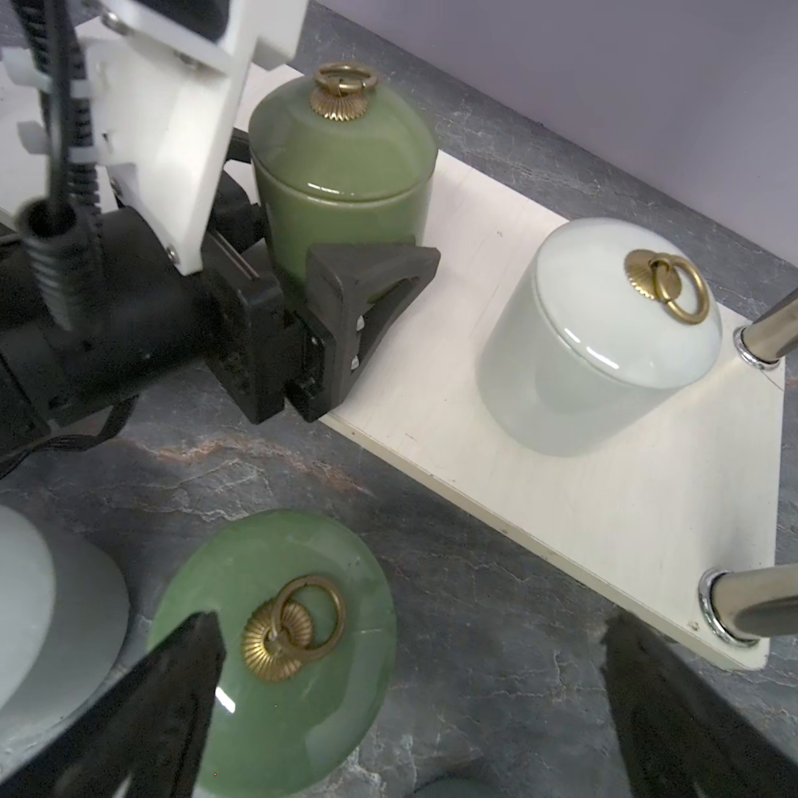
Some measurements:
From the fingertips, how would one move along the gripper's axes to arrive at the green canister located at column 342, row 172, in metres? 0.024 meters left, 0.081 meters up and 0.106 meters forward from the fingertips.
